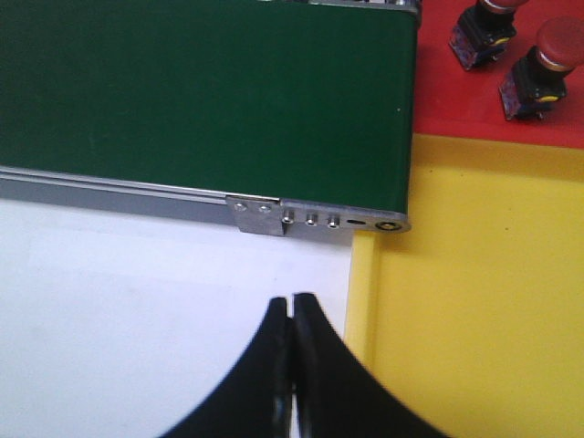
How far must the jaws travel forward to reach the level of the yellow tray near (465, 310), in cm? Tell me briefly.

The axial distance from the jaws to the yellow tray near (465, 310) is 16.9 cm.

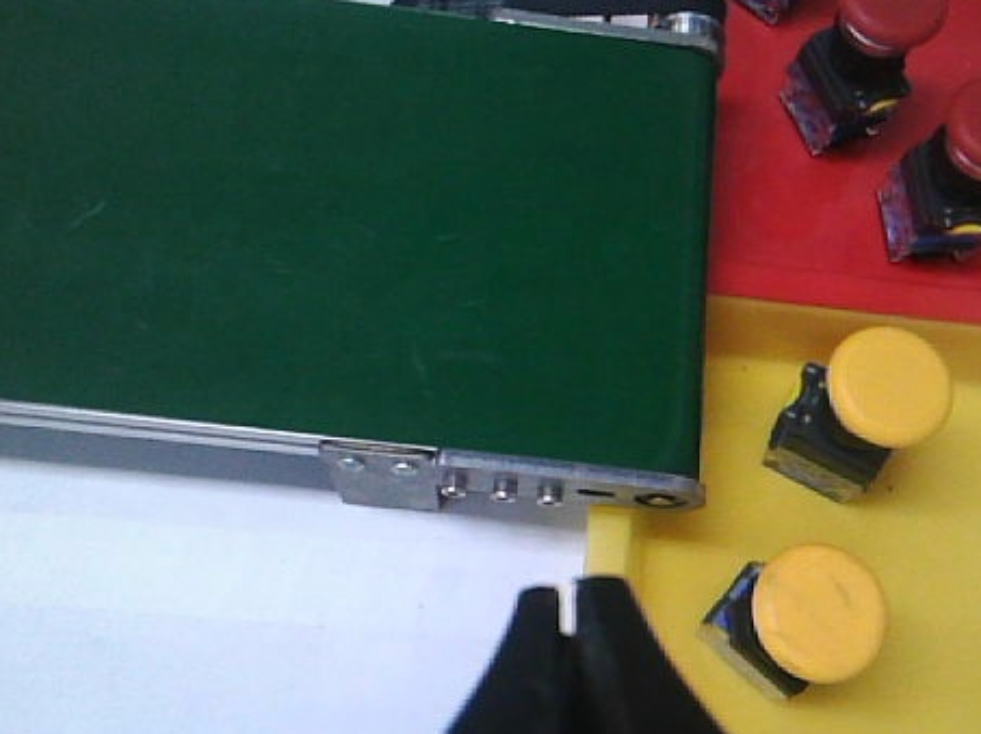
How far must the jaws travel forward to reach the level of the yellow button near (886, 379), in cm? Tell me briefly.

The axial distance from the jaws to the yellow button near (886, 379) is 20.1 cm.

